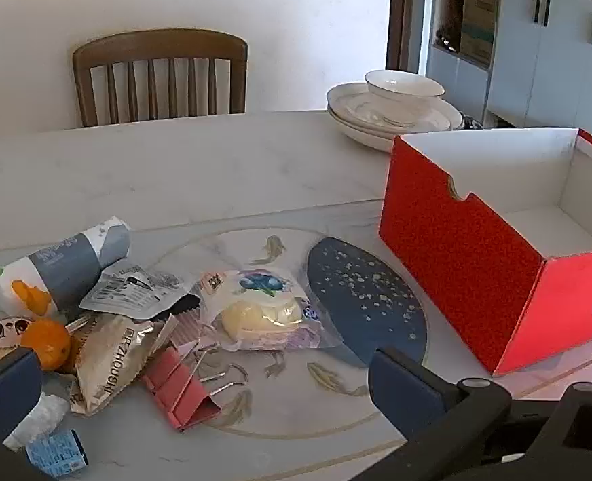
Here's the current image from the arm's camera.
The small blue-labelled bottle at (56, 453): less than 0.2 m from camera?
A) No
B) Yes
A)
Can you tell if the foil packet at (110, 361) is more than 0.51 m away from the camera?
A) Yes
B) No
B)
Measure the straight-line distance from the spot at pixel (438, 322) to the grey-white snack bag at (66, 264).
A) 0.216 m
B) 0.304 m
B)
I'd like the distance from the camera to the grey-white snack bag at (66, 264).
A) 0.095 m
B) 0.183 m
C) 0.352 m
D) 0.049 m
C)
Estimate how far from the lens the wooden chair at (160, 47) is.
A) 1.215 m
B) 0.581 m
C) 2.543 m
A)
